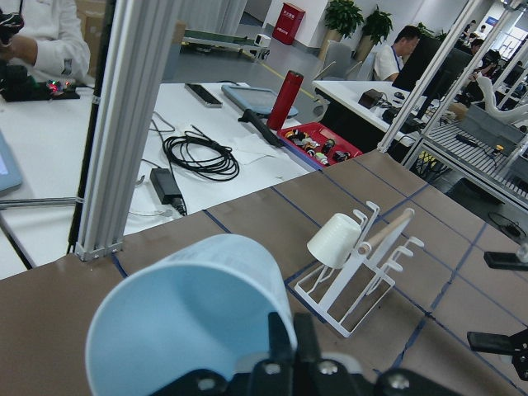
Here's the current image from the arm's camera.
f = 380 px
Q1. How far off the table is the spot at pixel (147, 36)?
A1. Its height is 36.5 cm.

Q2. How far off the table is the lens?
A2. The camera is at 50.2 cm.

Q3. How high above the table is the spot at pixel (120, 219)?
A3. Its height is 8.0 cm.

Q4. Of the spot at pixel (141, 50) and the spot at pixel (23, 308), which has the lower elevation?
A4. It's the spot at pixel (23, 308).

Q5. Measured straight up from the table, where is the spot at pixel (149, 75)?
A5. It's 31.7 cm up.

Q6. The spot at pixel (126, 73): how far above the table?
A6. Its height is 32.1 cm.

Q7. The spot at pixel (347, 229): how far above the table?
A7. It's 15.2 cm up.

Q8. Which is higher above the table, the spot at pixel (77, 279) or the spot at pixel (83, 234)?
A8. It's the spot at pixel (83, 234).

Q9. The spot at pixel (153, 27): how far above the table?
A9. It's 37.5 cm up.

